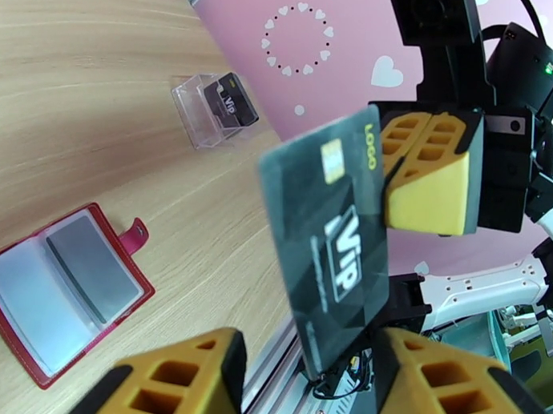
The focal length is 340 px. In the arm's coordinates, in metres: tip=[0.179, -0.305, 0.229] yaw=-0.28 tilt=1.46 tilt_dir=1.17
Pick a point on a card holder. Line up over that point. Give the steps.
Card holder: pixel (56, 291)
Where the gripper would land: (312, 342)
Offset right in the picture ≈ -0.059 m
Offset up in the picture ≈ 0.059 m
Picture right, in the arm's axes = (cos(yaw), sin(yaw)) = (cos(-0.28), sin(-0.28)) = (0.961, -0.276)
Picture up, in the arm's axes = (-sin(yaw), cos(yaw)) = (0.276, 0.961)
Move = offset right * picture right + offset up * picture up = -0.059 * (0.961, -0.276) + 0.059 * (0.276, 0.961) = (-0.040, 0.073) m
Goal = tip + move = (0.179, -0.305) + (-0.040, 0.073) = (0.139, -0.232) m
Distance to move = sqrt((-0.040)^2 + 0.073^2) = 0.083 m
Already lined up (within 0.02 m)? 0.083 >= 0.02, so no
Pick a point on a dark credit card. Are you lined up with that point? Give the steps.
Dark credit card: pixel (228, 100)
Where the gripper would land: (312, 342)
Offset right in the picture ≈ 0.003 m
Offset up in the picture ≈ 0.414 m
Picture right, in the arm's axes = (cos(yaw), sin(yaw)) = (cos(-0.28), sin(-0.28)) = (0.961, -0.276)
Picture up, in the arm's axes = (-sin(yaw), cos(yaw)) = (0.276, 0.961)
Move = offset right * picture right + offset up * picture up = 0.003 * (0.961, -0.276) + 0.414 * (0.276, 0.961) = (0.117, 0.397) m
Goal = tip + move = (0.179, -0.305) + (0.117, 0.397) = (0.296, 0.092) m
Distance to move = sqrt(0.117^2 + 0.397^2) = 0.414 m
Lined up (within 0.02 m)? 0.414 >= 0.02, so no
